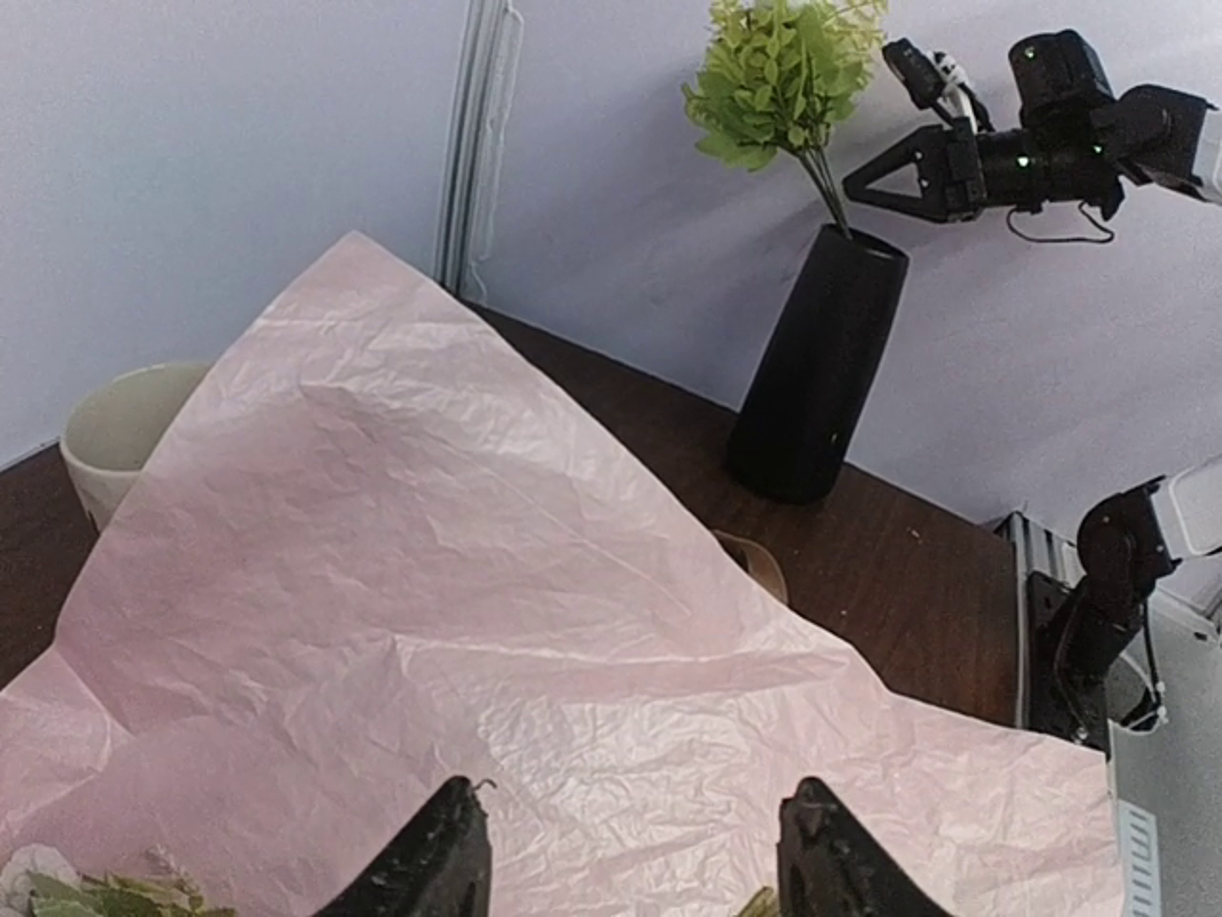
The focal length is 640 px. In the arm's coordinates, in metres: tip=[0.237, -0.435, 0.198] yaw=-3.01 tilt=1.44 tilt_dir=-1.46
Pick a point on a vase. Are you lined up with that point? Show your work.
Vase: at (799, 415)
Spot straight below the gripper: below the picture
Offset right in the picture ≈ 0.143 m
Offset up in the picture ≈ 0.373 m
Picture right, in the arm's axes = (cos(yaw), sin(yaw)) = (cos(-3.01), sin(-3.01)) = (-0.991, -0.131)
Picture up, in the arm's axes = (-sin(yaw), cos(yaw)) = (0.131, -0.991)
Move = offset right × picture right + offset up × picture up = 0.143 × (-0.991, -0.131) + 0.373 × (0.131, -0.991) = (-0.093, -0.388) m
Target = tip + move = (0.237, -0.435) + (-0.093, -0.388) = (0.144, -0.823) m
Distance to move = √((-0.093)² + (-0.388)²) = 0.399 m
Lined up (within 0.02 m)? 0.399 ≥ 0.02, so no
